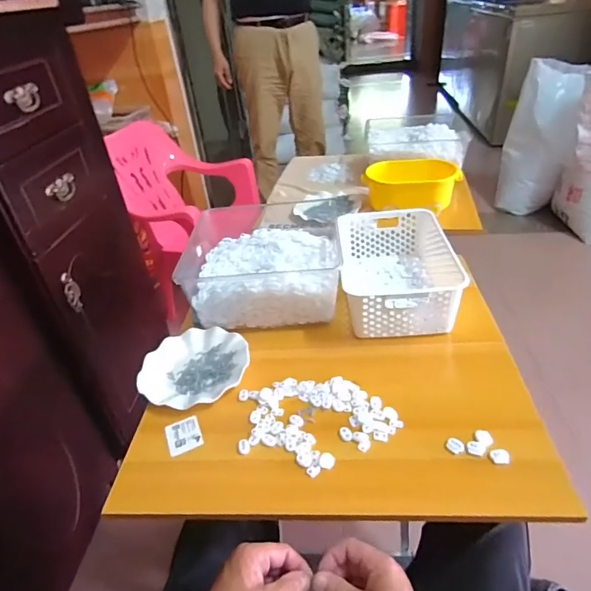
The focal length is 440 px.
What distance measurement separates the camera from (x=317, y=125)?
2.027 m

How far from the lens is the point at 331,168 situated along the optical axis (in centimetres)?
146.8

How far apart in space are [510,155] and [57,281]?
2.064 meters

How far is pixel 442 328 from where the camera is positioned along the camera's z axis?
763 millimetres

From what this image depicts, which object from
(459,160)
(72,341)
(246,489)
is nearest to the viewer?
(246,489)

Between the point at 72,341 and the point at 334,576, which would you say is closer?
the point at 334,576

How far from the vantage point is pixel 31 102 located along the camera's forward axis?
31.27 inches

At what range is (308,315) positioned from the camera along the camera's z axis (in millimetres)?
813

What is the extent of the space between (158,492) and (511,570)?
0.457 meters

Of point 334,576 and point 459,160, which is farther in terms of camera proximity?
point 459,160

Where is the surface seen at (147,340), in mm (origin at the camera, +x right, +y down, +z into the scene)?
(-394, 120, 1161)

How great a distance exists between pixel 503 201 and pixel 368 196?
1.294m

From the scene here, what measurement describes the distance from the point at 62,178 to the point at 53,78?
19.2 cm

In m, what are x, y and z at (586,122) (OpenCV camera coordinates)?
(1.156, -0.687, 1.716)

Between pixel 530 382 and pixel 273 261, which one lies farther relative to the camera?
pixel 530 382

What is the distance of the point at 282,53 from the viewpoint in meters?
1.792

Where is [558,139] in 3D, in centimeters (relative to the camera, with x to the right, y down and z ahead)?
(116.6, -69.2, 191.8)

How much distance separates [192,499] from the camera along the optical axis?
0.580 m

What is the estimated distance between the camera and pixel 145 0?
1592 millimetres

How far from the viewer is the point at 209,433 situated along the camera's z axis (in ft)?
2.170

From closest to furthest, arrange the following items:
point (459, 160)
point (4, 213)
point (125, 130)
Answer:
point (4, 213) → point (459, 160) → point (125, 130)

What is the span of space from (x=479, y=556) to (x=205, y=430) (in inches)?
15.94

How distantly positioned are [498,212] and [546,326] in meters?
0.982
